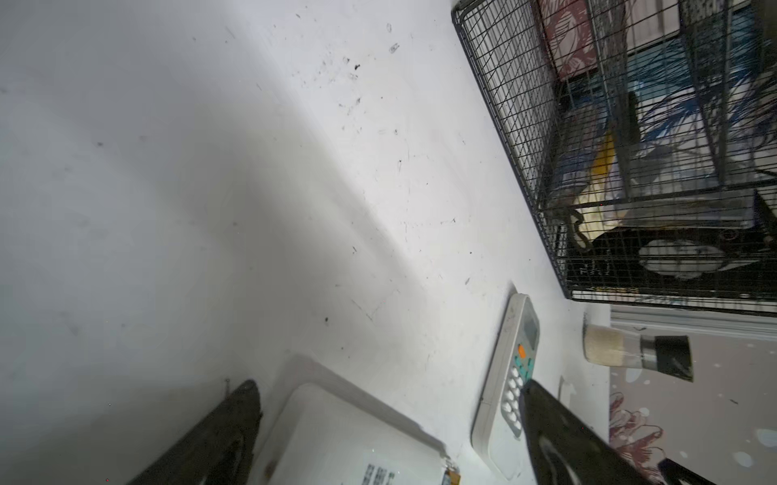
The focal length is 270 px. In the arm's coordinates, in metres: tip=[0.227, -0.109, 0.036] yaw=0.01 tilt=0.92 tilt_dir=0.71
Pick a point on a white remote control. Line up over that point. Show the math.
White remote control: pixel (497, 430)
Spot straight below the gripper: (325, 365)
Error right in the picture: about 0.133 m
Error up in the picture: about -0.071 m
Picture right, in the arm's axes = (cos(yaw), sin(yaw)) = (cos(0.01), sin(0.01)) = (1.000, 0.010)
Picture up, in the arm's axes = (-sin(yaw), cos(yaw)) = (-0.010, 1.000)
Move = error right * picture right + error up * picture up = 0.133 * (1.000, 0.010) + (-0.071) * (-0.010, 1.000) = (0.134, -0.070) m
Target = tip + move = (0.227, -0.109) + (0.134, -0.070) = (0.361, -0.179) m
Length of the move = sqrt(0.134^2 + (-0.070)^2) = 0.151 m
Lined up before moving (within 0.02 m)? 0.151 >= 0.02, so no
